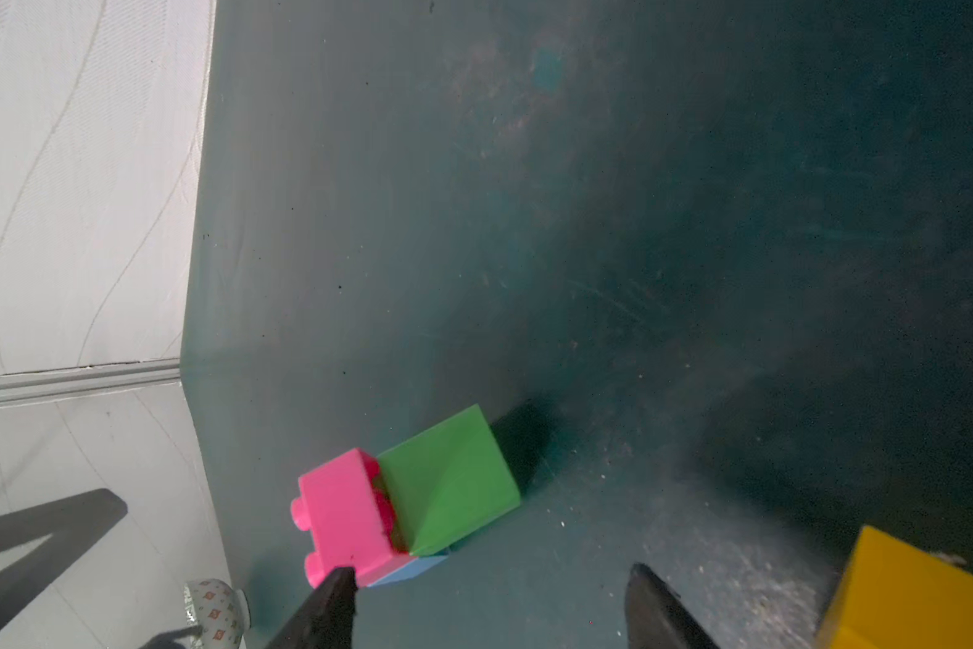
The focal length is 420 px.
**Camera-to-green brick range?**
13.6 cm

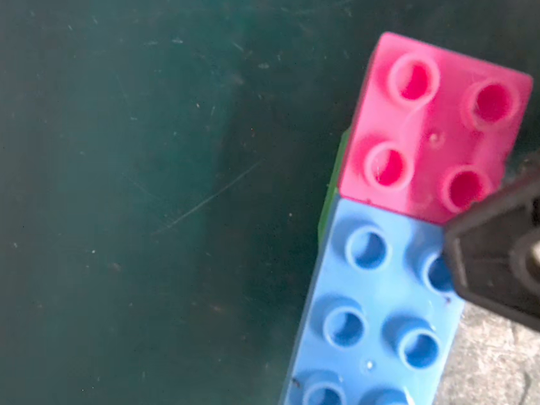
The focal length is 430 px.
**Camera-to-pink brick at (443, 103) range?**
9.2 cm

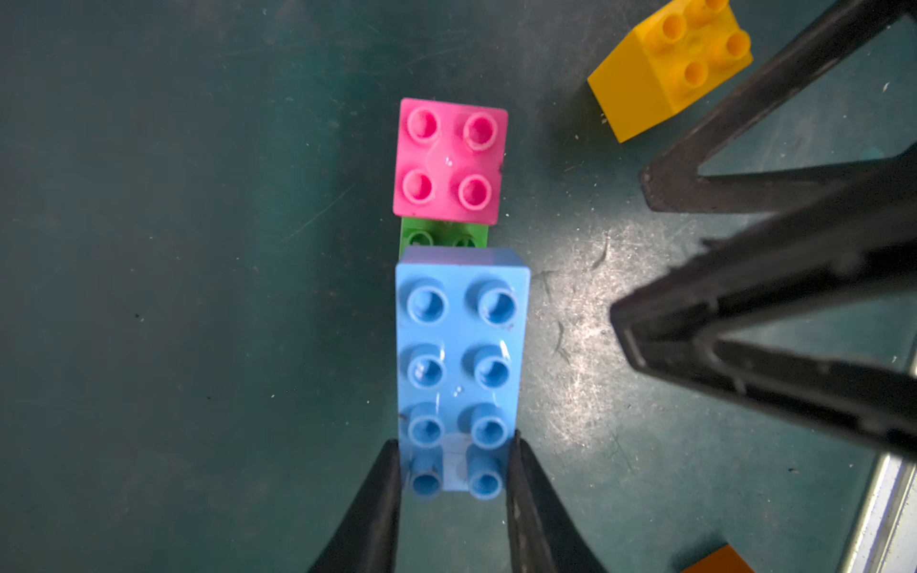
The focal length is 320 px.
**Camera-to-blue brick at (460, 289) range?**
7.8 cm

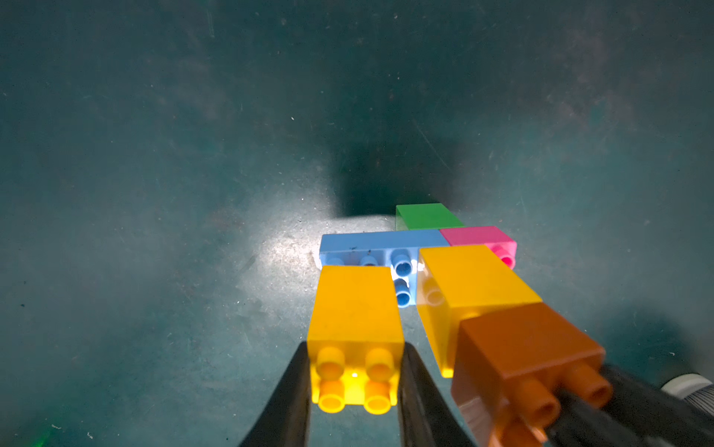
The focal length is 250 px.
**Camera-to-yellow brick at (355, 336) range?**
8.2 cm

